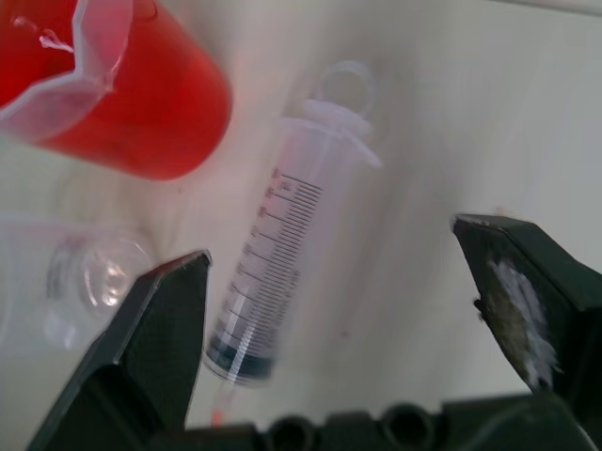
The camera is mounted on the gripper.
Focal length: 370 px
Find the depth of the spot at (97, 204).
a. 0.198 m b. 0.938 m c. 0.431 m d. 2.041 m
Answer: a.
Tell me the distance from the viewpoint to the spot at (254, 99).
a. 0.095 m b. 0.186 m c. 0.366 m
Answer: b.
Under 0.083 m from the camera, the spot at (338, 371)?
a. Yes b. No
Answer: b.
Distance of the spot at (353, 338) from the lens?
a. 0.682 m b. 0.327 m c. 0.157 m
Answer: c.
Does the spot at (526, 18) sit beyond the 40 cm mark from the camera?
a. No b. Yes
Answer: a.
